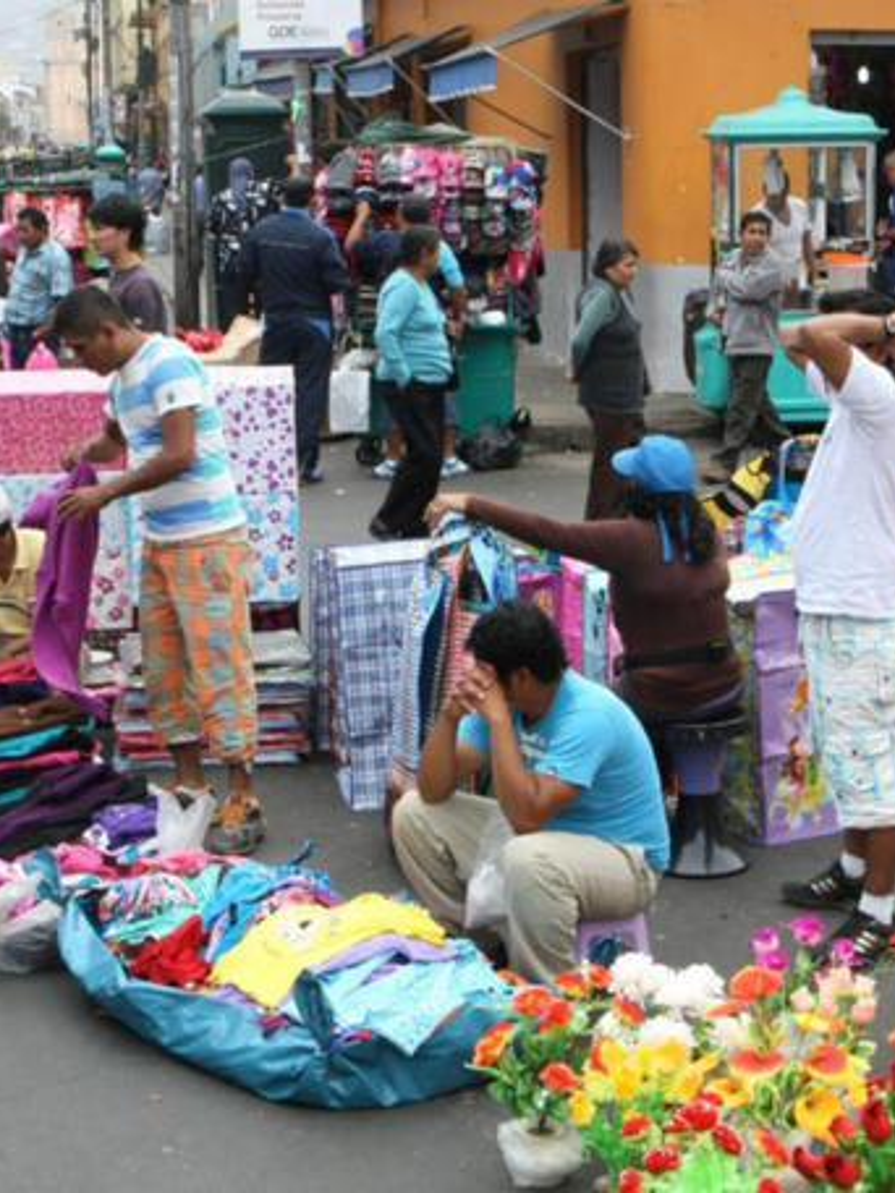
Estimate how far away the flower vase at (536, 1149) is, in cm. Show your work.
Edges: (499, 1152), (586, 1152)
Physical span ≈ 19.6 cm
Apparent span = 586 − 499 = 87 px
Focal length ≈ 2030 px
Distance = focal length × physical span ÷ apparent span = 2030 × 19.6 ÷ 87 = 457.3 cm
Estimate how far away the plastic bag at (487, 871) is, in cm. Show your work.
Edges: (493, 812), (487, 930)
Physical span ≈ 33.5 cm
Apparent span = √((493 − 487)² + (930 − 812)²) = 118 px
Distance = focal length × physical span ÷ apparent span = 2030 × 33.5 ÷ 118 = 576.3 cm
